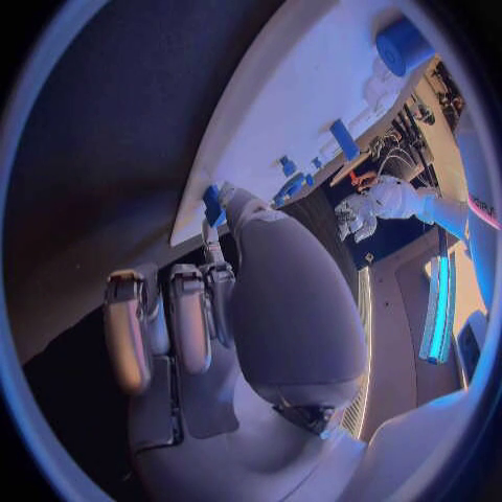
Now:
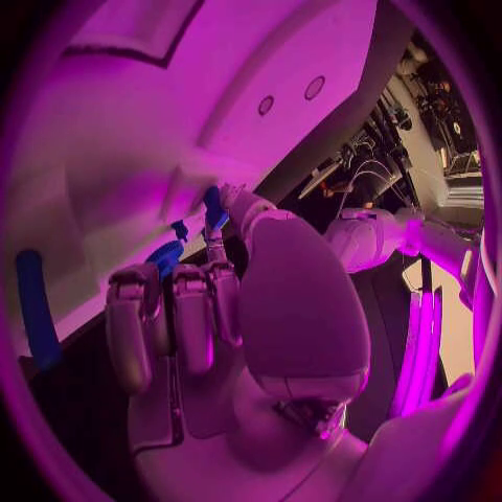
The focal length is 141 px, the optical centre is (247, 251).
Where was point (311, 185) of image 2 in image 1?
[341, 173]
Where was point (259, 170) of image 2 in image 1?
hidden
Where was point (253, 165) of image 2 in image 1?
hidden
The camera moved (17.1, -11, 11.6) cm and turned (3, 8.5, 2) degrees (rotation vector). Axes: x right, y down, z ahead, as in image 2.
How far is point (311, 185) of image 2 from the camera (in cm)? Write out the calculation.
Same point in image 1: (341, 173)
Lens distortion: too large to triangulate
Depth by eye ≈ 138.6 cm
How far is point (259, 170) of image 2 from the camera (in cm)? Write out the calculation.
Same point in image 1: hidden, so can't triangulate
Depth by eye ≈ 17.8 cm
